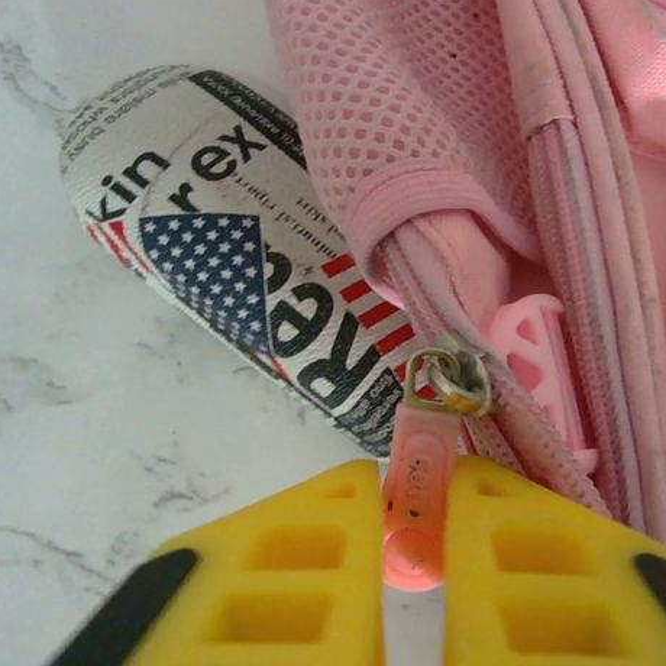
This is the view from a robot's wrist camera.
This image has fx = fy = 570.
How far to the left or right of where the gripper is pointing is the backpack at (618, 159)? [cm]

3.9cm right

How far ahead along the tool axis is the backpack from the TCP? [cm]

4.3cm

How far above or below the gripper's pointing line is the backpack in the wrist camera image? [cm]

4.5cm up

